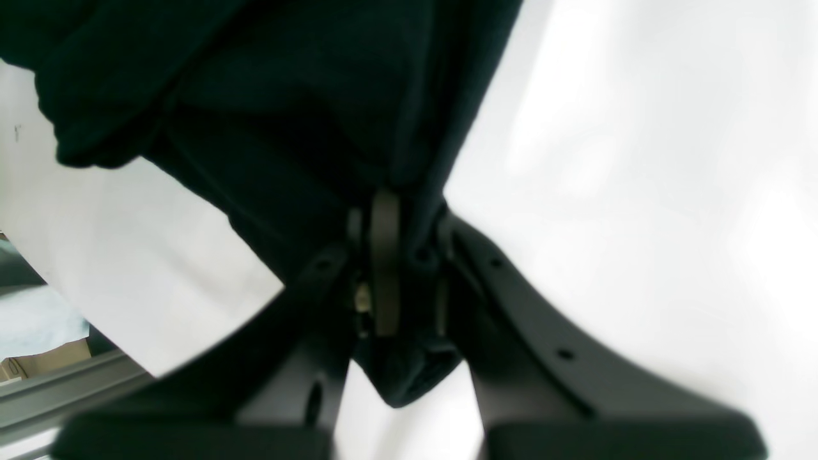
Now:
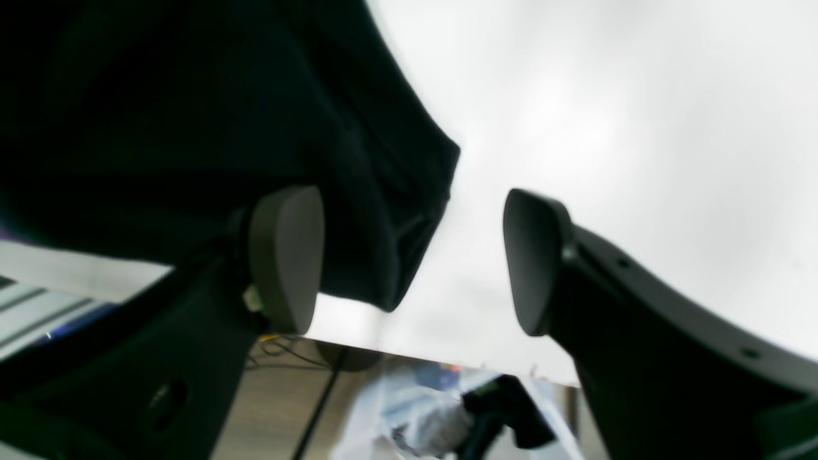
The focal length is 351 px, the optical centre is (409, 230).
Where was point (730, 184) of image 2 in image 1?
out of view
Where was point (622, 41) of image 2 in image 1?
out of view
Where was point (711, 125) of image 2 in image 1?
out of view
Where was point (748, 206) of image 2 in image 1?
out of view
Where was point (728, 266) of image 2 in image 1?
out of view
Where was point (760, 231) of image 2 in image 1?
out of view
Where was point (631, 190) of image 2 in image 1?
out of view
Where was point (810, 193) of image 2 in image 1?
out of view
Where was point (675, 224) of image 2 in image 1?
out of view
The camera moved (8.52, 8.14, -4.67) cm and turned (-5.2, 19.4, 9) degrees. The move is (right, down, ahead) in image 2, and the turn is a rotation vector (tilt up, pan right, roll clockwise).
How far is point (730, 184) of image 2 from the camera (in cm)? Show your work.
Match in image 1: out of view, so can't triangulate
Depth by eye ≈ 17.8 cm
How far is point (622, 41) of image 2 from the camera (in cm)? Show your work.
Match in image 1: out of view, so can't triangulate
Depth by eye ≈ 16.5 cm
